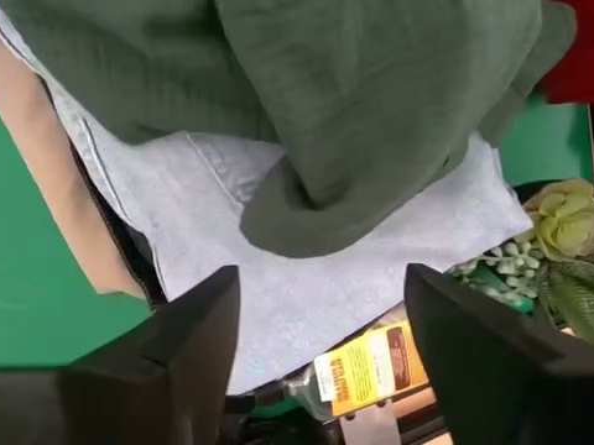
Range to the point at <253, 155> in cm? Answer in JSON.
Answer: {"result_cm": 20.9}
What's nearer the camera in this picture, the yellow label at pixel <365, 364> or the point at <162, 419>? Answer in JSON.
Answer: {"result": "point at <162, 419>"}
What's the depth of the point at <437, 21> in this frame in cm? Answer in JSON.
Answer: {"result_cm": 13.4}
